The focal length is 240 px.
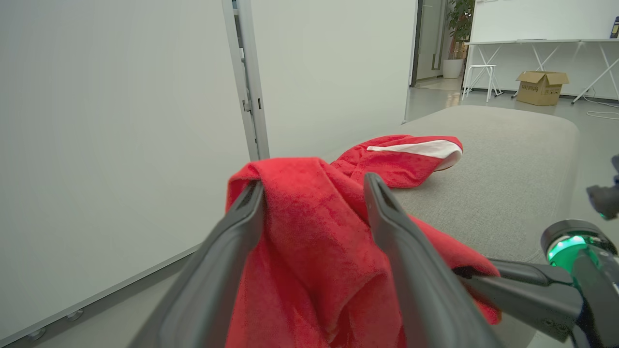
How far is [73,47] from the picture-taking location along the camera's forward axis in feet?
1.498

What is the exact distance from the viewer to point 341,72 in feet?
3.179

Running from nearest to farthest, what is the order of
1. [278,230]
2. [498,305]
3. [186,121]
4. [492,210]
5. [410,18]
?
[278,230]
[498,305]
[492,210]
[186,121]
[410,18]

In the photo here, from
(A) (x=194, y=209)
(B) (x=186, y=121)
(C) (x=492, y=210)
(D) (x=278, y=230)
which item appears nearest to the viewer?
(D) (x=278, y=230)

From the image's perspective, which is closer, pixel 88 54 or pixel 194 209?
pixel 88 54

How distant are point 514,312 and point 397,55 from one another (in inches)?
50.77

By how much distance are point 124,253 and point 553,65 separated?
3.917 m

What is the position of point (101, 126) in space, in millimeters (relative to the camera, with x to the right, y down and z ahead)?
(-477, -93, 524)

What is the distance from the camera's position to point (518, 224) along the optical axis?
374 mm

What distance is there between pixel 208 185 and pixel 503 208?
2.410 ft

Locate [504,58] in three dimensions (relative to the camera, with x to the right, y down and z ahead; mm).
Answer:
(2382, -1332, 2782)

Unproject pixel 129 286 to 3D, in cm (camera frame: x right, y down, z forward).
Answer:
(-55.7, 37.1, 70.3)

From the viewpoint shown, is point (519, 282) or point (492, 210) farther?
point (492, 210)

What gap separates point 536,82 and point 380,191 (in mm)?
3278

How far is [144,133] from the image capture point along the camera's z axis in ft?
1.924

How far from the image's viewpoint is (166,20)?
1.812ft

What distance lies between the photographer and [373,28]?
102.3 centimetres

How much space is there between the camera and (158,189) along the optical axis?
64.1 centimetres

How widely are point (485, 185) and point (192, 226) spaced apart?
2.561 ft

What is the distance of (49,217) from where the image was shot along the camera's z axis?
1.633 ft

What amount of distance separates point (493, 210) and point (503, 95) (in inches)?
134.13

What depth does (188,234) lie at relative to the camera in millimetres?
733

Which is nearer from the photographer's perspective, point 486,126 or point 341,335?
point 341,335
